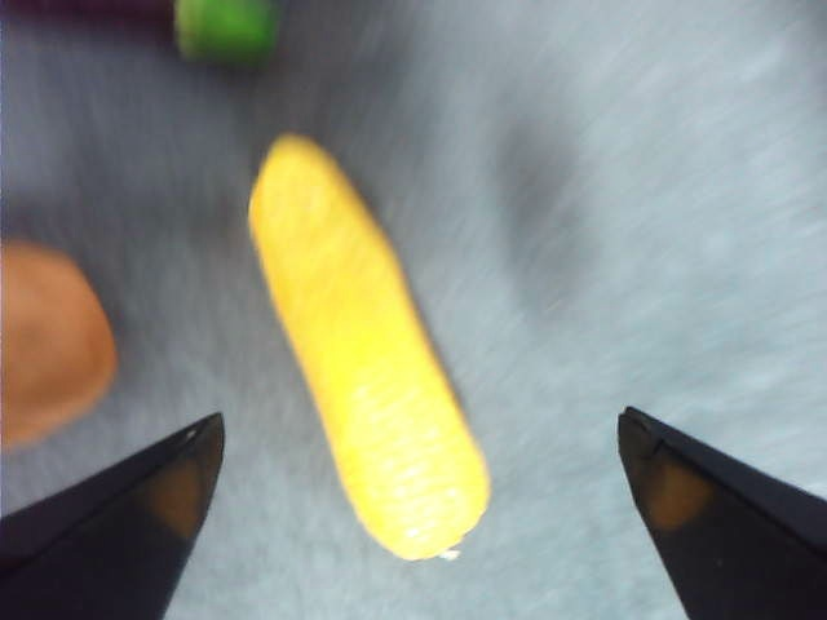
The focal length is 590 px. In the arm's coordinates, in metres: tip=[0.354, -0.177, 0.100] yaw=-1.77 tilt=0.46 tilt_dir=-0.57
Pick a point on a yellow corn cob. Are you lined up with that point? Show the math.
Yellow corn cob: pixel (368, 349)
Spot straight below the gripper: (399, 412)
Gap right in the image: about -0.009 m
Gap up in the image: about 0.019 m
Image right, in the arm's axes = (cos(yaw), sin(yaw)) = (cos(-1.77), sin(-1.77)) = (-0.198, -0.980)
Image up, in the arm's axes = (-sin(yaw), cos(yaw)) = (0.980, -0.198)
Move = gap right * image right + gap up * image up = -0.009 * (-0.198, -0.980) + 0.019 * (0.980, -0.198) = (0.020, 0.005) m
Goal = tip + move = (0.354, -0.177) + (0.020, 0.005) = (0.374, -0.172) m
Distance to move = sqrt(0.020^2 + 0.005^2) = 0.021 m
Lined up (within 0.02 m)? 0.021 >= 0.02, so no
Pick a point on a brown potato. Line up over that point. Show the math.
Brown potato: pixel (45, 339)
Spot straight below the gripper: (399, 412)
Gap right in the image: about -0.090 m
Gap up in the image: about 0.022 m
Image right, in the arm's axes = (cos(yaw), sin(yaw)) = (cos(-1.77), sin(-1.77)) = (-0.198, -0.980)
Image up, in the arm's axes = (-sin(yaw), cos(yaw)) = (0.980, -0.198)
Move = gap right * image right + gap up * image up = -0.090 * (-0.198, -0.980) + 0.022 * (0.980, -0.198) = (0.039, 0.084) m
Goal = tip + move = (0.354, -0.177) + (0.039, 0.084) = (0.393, -0.093) m
Distance to move = sqrt(0.039^2 + 0.084^2) = 0.093 m
Already lined up (within 0.02 m)? 0.093 >= 0.02, so no
